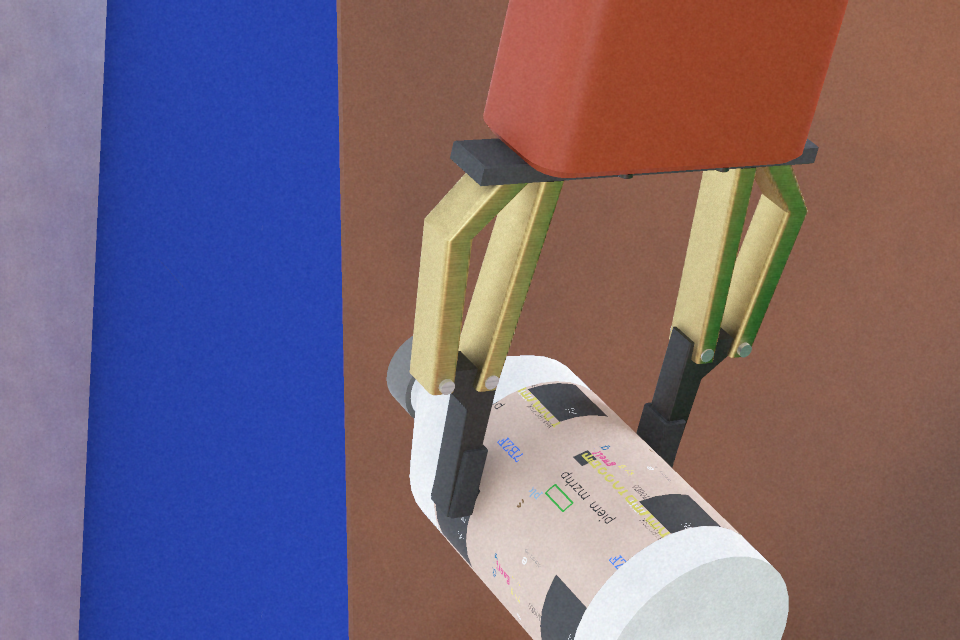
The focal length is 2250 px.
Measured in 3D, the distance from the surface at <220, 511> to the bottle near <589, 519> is 1069 mm.
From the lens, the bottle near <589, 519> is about 645 mm away.
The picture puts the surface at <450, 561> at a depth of 847 mm.
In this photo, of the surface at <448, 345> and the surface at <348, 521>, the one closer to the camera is the surface at <448, 345>.
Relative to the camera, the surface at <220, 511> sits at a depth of 1686 mm.
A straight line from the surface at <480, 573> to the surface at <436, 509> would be 26 mm long.
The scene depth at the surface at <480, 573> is 683 mm.
